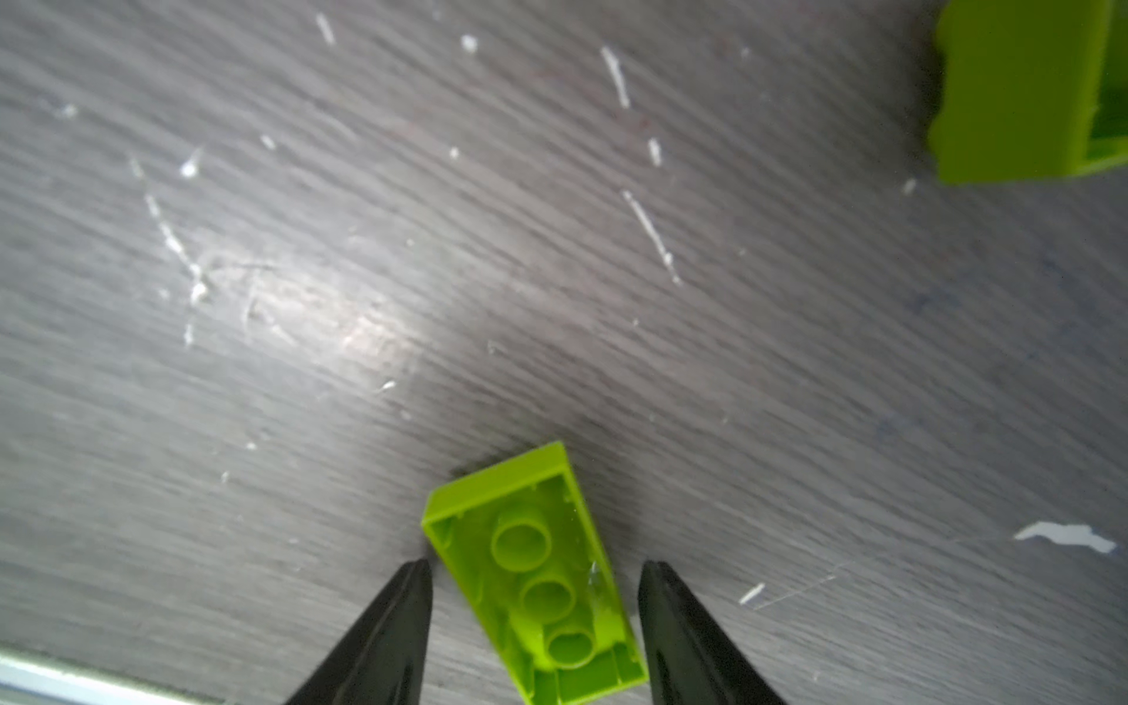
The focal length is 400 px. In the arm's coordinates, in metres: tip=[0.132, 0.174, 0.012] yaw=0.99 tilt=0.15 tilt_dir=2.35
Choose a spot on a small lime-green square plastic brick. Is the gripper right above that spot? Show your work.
Small lime-green square plastic brick: pixel (507, 522)
Going straight down, the gripper lands at: (546, 581)
Offset right in the picture: about -0.008 m
Offset up in the picture: about 0.022 m
Picture right, in the arm's axes = (cos(yaw), sin(yaw)) = (cos(0.99), sin(0.99)) = (0.549, 0.836)
Picture up, in the arm's axes = (-sin(yaw), cos(yaw)) = (-0.836, 0.549)
Move = offset right * picture right + offset up * picture up = -0.008 * (0.549, 0.836) + 0.022 * (-0.836, 0.549) = (-0.023, 0.005) m
Target = tip + move = (0.132, 0.174) + (-0.023, 0.005) = (0.109, 0.179) m
Length of the move = sqrt((-0.023)^2 + 0.005^2) = 0.024 m
Lined up (within 0.02 m)? 0.024 >= 0.02, so no
